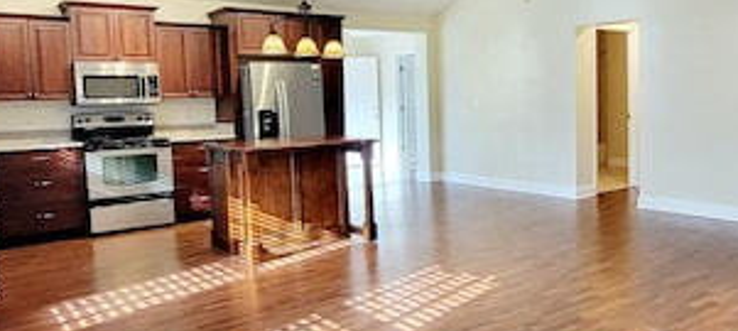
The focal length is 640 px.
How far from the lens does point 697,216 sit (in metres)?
5.88

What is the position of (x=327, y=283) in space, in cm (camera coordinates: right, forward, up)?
(-25, 455, -80)

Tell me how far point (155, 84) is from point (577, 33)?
15.0 feet

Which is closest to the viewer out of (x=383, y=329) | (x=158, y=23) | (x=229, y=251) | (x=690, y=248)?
(x=383, y=329)

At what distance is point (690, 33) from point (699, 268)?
2.70 meters

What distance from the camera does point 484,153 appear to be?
8.52 metres

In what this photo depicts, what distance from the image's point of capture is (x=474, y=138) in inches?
340

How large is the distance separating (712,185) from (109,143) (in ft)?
19.3

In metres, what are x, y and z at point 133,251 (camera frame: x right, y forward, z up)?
(-1.93, 5.90, -0.71)

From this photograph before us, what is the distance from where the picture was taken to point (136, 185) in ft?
22.3

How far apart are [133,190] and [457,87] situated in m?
4.27

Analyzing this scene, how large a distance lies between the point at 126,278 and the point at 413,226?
2459mm

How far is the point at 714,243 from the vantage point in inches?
191

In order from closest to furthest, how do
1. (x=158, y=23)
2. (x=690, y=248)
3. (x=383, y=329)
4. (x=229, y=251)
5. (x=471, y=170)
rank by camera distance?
(x=383, y=329) < (x=690, y=248) < (x=229, y=251) < (x=158, y=23) < (x=471, y=170)

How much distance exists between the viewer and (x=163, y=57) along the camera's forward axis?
716 centimetres

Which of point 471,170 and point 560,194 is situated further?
point 471,170

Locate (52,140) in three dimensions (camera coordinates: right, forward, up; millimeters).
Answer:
(-3021, 6921, 262)

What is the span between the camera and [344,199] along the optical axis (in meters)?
5.89

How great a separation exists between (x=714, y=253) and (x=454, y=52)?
5.02m

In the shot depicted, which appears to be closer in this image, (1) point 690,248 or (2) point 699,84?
(1) point 690,248

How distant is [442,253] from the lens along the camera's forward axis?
16.8ft

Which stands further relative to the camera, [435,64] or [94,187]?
[435,64]

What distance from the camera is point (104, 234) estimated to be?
262 inches
